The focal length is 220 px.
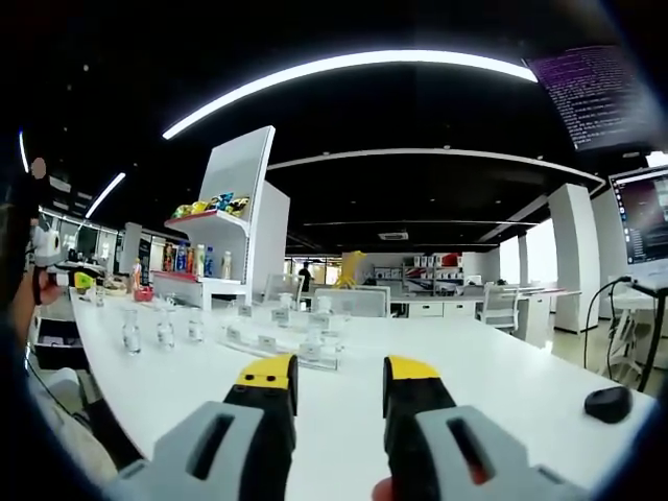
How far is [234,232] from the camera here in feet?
4.268

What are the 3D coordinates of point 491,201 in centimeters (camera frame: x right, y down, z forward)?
(310.8, -102.9, 379.2)

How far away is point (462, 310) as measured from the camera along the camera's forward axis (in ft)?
7.209

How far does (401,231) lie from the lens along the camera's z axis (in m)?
5.505

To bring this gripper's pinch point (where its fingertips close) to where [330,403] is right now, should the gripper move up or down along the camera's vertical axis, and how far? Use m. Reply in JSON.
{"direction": "down", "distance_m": 0.179}

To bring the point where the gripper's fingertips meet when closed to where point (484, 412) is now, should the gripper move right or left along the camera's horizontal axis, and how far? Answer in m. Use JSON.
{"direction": "right", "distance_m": 0.192}

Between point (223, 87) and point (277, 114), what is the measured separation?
2.689 ft

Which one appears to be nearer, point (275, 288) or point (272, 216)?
point (275, 288)

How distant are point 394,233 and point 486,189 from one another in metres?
2.637

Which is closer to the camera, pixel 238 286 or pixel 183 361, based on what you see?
pixel 183 361

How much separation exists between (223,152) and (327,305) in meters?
1.762

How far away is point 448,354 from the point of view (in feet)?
1.636

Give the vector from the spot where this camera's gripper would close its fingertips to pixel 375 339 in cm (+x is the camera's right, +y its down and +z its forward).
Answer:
(10.1, 25.0, 58.4)

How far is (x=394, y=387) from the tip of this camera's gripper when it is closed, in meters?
0.051

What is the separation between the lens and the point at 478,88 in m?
1.548

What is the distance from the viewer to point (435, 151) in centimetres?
257.9

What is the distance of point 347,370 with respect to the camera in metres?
0.428

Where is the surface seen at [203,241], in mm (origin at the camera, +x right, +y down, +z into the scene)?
(-1025, -69, 1389)

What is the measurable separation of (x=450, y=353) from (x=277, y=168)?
3.702 metres

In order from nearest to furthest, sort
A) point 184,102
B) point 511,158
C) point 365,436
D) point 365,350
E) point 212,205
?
point 365,436
point 365,350
point 212,205
point 184,102
point 511,158

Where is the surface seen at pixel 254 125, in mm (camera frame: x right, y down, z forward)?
(-1215, -1721, 2503)

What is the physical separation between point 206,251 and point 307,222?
438.0cm

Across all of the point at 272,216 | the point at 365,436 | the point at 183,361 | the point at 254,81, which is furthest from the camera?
the point at 272,216

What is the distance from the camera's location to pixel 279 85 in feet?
4.992

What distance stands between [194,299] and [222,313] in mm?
187

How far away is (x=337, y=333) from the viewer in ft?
1.590

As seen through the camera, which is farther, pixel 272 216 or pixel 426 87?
pixel 272 216
